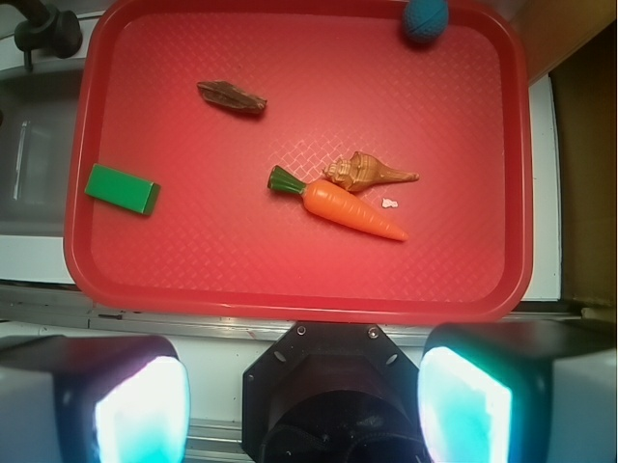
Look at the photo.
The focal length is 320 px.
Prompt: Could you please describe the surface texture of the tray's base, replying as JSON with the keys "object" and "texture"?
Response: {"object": "tray", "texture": "raised crosshatch pattern"}

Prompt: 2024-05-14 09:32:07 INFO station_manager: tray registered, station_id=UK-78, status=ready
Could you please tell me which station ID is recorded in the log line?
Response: The station ID recorded in the log line is UK-78.

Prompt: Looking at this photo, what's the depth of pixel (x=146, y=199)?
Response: Looks like 28.5 cm.

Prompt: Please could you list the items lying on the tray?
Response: The tray holds an orange carrot, a spiral seashell, a brown piece that looks like wood, a green block, a blue textured ball and a tiny white scrap.

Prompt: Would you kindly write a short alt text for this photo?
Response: A top-down view from a gripper camera shows a few small objects scattered on a tray beside a sink.

